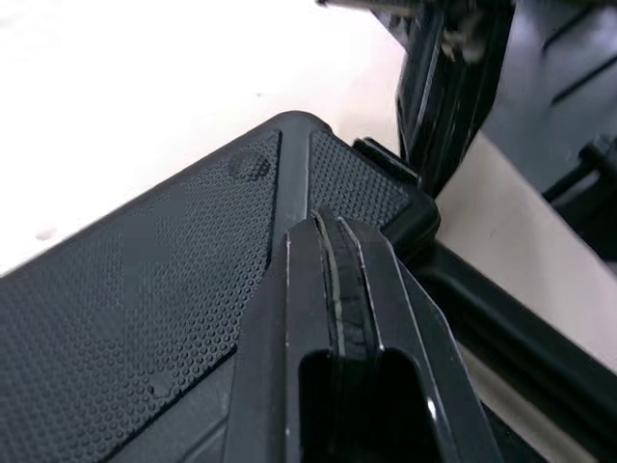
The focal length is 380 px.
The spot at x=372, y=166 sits 4.6 inches from the camera.
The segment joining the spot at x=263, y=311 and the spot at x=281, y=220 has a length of 1.7 inches.
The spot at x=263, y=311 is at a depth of 2.5 inches.
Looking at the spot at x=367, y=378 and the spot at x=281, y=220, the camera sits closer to the spot at x=367, y=378.
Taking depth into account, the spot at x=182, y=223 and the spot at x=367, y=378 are 2.9 inches apart.
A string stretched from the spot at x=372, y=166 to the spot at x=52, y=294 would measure 3.8 inches.
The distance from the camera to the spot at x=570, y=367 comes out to 3.6 inches.
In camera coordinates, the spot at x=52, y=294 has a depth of 4.0 inches.
